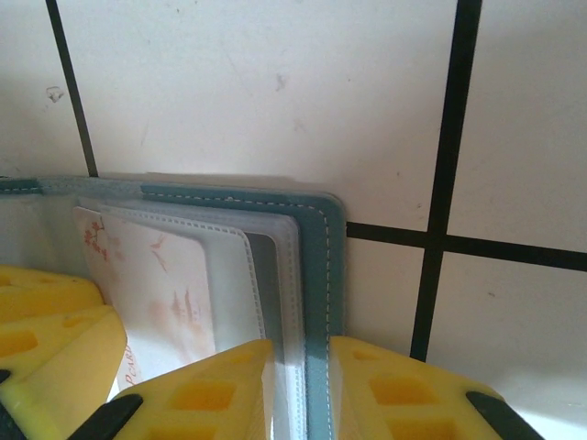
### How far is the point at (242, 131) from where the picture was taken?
0.086 m from the camera.

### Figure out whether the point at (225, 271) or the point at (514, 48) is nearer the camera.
The point at (514, 48), by the look of it.

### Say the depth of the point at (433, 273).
Close to 0.081 m.

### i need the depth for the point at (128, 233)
Depth: 0.102 m.

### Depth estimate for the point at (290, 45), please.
Looks like 0.074 m.

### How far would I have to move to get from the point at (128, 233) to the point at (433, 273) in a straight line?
0.081 m or so.

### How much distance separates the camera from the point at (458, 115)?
Roughly 0.068 m from the viewpoint.

